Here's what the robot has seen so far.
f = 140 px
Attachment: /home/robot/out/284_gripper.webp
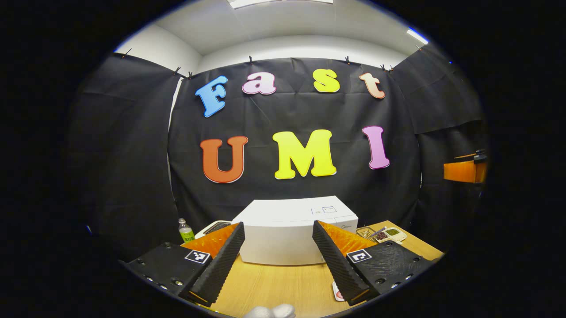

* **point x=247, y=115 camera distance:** 29.5 in
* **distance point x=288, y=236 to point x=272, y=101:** 29.9 in
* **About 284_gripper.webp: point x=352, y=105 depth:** 28.8 in
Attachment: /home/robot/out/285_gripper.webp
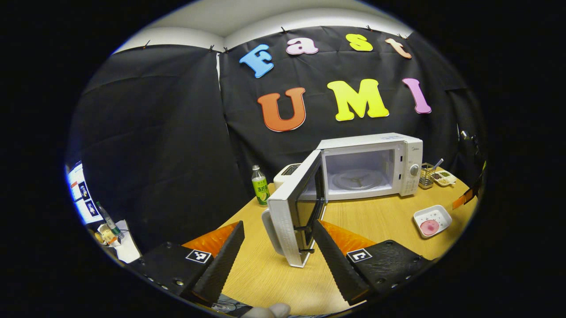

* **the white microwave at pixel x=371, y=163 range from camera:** 21.3 in
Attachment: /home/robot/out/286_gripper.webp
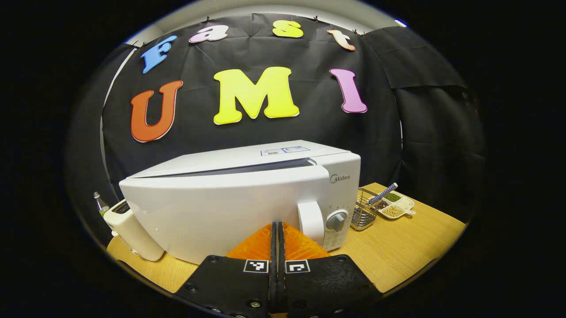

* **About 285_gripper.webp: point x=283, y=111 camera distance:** 30.4 in
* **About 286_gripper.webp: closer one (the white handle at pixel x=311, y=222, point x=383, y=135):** The white handle at pixel x=311, y=222
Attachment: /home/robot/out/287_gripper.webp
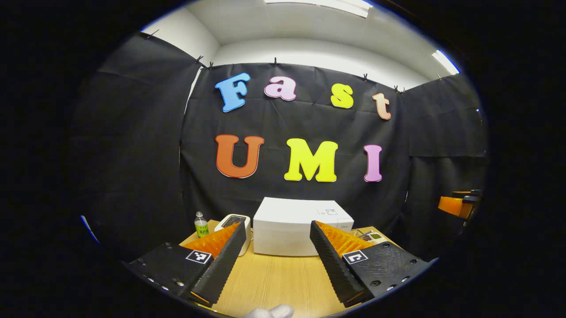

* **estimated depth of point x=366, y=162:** 32.2 in
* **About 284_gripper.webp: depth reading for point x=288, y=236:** 13.4 in
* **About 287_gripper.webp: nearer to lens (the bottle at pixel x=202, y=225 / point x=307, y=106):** The bottle at pixel x=202, y=225
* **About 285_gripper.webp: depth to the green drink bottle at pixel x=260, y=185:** 20.9 in
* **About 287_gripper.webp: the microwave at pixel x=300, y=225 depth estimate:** 17.5 in
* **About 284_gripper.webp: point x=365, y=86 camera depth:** 28.7 in
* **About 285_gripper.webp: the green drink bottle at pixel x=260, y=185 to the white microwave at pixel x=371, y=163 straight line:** 19.4 in
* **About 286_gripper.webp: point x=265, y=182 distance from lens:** 5.1 in
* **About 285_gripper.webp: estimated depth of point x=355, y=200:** 17.7 in
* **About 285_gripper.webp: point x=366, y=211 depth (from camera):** 14.6 in
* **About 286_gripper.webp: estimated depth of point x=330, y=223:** 7.2 in
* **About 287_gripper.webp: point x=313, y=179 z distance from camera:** 33.0 in
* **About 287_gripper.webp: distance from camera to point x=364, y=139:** 32.7 in
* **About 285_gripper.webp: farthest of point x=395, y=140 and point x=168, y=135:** Point x=168, y=135
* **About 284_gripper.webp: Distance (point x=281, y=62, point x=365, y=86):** 24.6 in
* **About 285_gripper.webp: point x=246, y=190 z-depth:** 36.5 in
